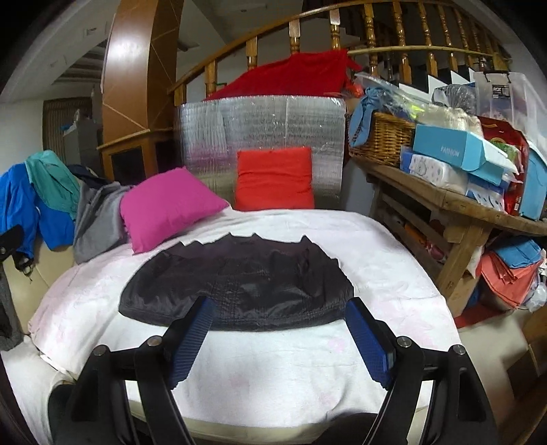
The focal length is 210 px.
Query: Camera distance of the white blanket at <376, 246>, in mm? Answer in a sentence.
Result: Looking through the camera, the white blanket at <376, 246> is about 700 mm away.
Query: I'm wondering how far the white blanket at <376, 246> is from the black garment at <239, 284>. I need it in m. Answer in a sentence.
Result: The segment joining the black garment at <239, 284> and the white blanket at <376, 246> has a length of 0.516 m.
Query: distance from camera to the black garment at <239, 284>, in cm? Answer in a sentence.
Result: The camera is separated from the black garment at <239, 284> by 43.5 cm.
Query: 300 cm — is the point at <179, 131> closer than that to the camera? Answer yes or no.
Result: yes
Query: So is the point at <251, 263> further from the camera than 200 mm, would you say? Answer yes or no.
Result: yes
